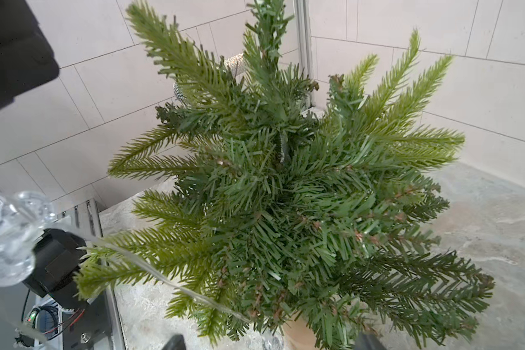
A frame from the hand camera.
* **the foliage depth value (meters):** 0.185
